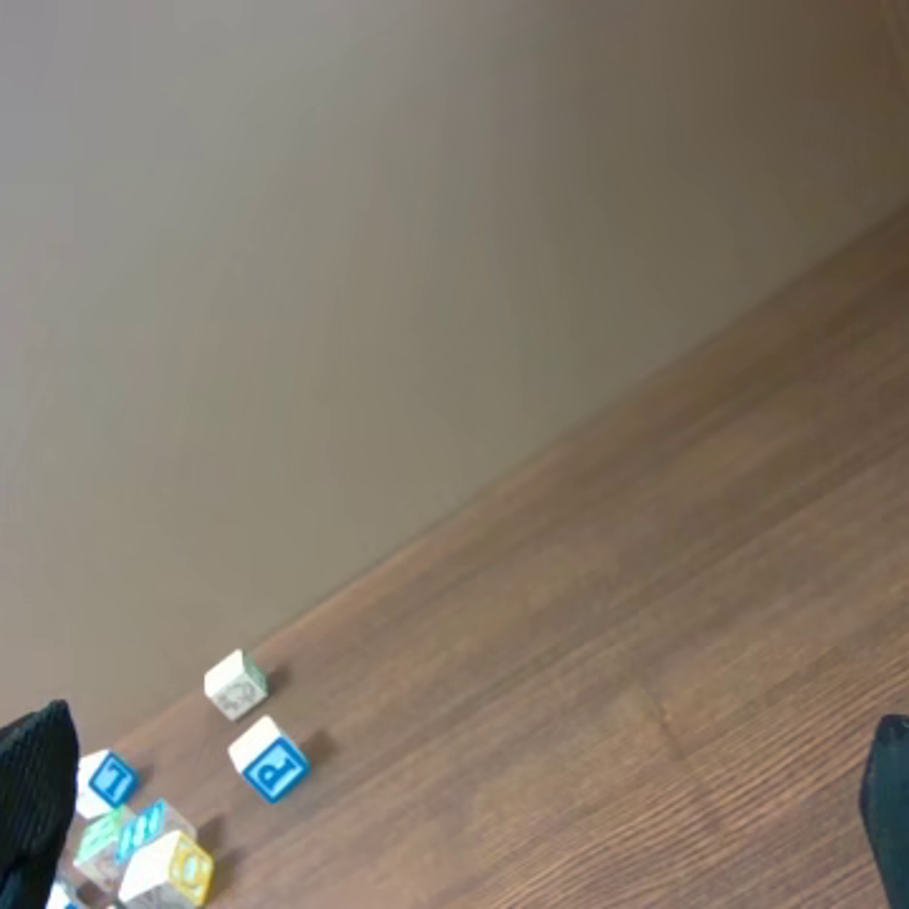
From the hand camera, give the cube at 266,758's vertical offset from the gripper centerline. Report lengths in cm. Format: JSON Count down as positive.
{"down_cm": 27.0}
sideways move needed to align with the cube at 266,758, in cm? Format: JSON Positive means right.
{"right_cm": -11.4}
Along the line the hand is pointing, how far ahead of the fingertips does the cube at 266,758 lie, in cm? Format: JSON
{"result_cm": 26.7}
